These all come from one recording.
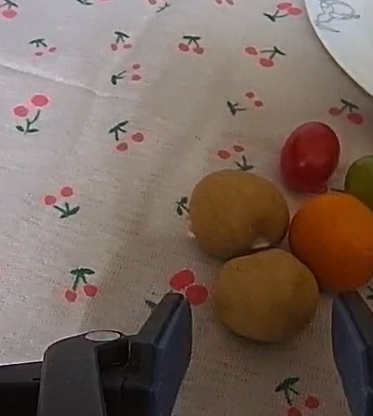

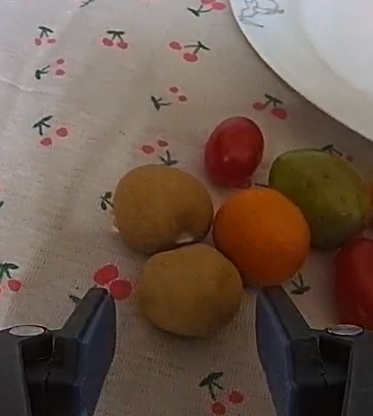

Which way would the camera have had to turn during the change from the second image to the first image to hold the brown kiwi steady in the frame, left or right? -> right
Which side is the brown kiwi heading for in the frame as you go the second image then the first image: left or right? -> right
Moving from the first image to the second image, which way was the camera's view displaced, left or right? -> right
